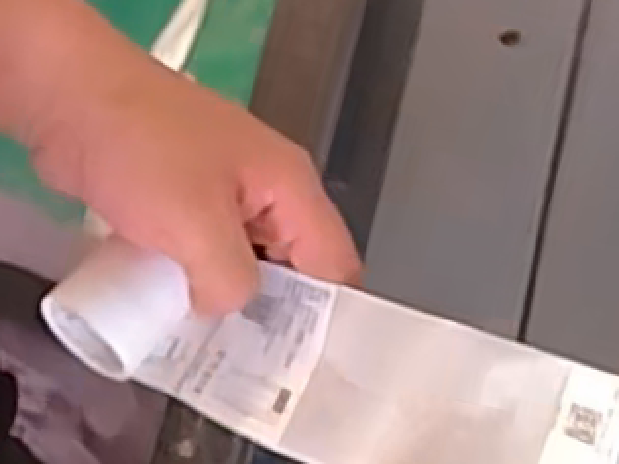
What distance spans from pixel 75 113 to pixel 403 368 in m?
0.136

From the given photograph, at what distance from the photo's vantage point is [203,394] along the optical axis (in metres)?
0.400

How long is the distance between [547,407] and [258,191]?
0.387 ft

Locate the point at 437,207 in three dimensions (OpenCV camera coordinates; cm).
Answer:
(6.8, -1.3, 61.1)

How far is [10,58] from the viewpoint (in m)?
0.380

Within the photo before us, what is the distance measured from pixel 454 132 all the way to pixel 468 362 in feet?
0.846

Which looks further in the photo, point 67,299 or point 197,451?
point 197,451

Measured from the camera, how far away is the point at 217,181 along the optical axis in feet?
1.246

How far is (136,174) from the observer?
37.6 cm

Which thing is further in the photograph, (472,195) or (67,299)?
(472,195)

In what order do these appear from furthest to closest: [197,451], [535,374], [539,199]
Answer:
[539,199] → [197,451] → [535,374]

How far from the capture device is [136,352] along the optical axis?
39.4 cm

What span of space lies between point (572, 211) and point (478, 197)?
49 mm

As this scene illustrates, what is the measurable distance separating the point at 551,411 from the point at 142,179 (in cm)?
15.0

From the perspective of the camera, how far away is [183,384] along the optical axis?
0.400m

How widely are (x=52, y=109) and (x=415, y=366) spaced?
14.7 centimetres

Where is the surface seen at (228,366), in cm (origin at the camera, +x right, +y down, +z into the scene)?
(-2.8, 4.7, 40.6)

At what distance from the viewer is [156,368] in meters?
0.405

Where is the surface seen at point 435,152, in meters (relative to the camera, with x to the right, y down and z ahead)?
(0.067, -0.042, 0.614)

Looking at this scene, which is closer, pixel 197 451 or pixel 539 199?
pixel 197 451

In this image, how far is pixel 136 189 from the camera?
0.376m

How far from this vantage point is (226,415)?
0.397m

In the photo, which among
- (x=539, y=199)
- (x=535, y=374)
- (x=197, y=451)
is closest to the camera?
(x=535, y=374)
